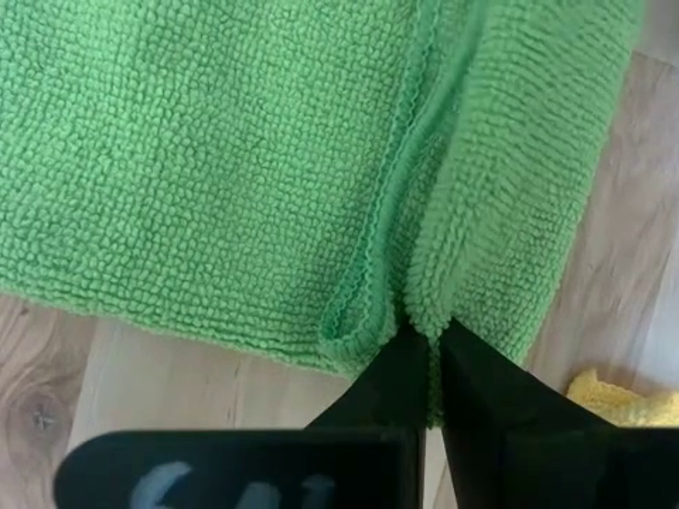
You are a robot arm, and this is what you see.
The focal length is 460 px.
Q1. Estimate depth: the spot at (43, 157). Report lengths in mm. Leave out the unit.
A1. 103

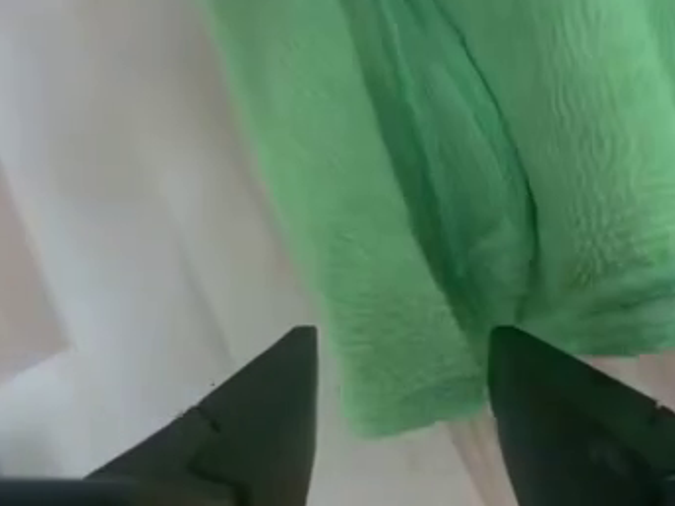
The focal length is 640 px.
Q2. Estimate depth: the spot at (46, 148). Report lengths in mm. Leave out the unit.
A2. 178

